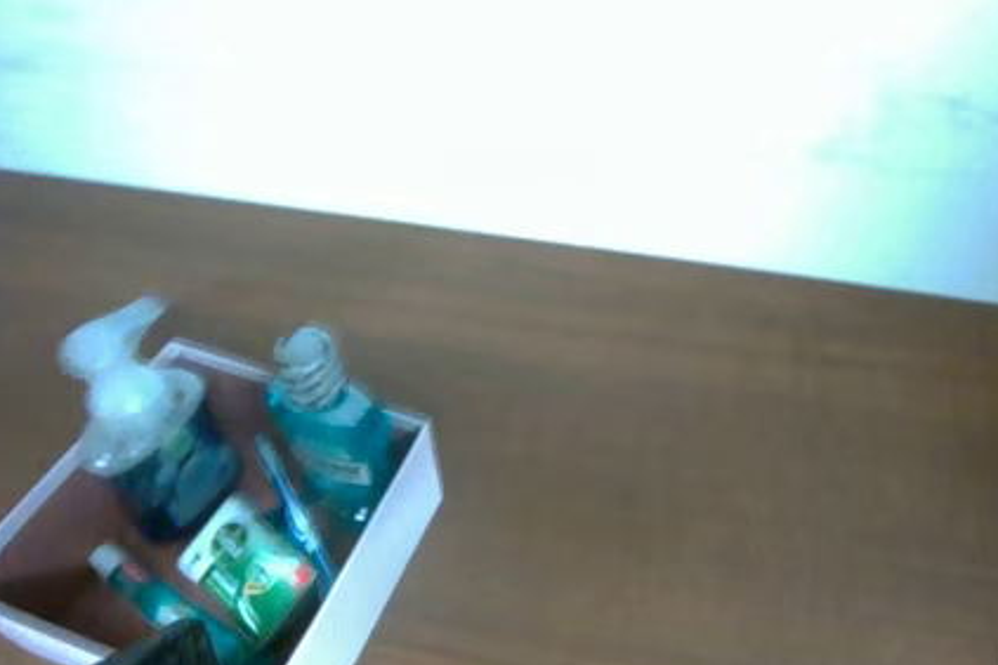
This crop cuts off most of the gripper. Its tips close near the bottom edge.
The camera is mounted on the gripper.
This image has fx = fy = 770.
Please find the distance between the green soap packet @ [241, 560] and the gripper's fingertips. Tell me briefly. 44.4 cm, roughly.
What is the depth gap between the gripper fingertips and the blue mouthwash bottle @ [329, 416], along the approach direction only? Tell me briefly. I'd say 30.8 cm.
Is the blue mouthwash bottle @ [329, 416] on the left or right of the gripper as seen in the photo? Tell me briefly. Left, that's it.
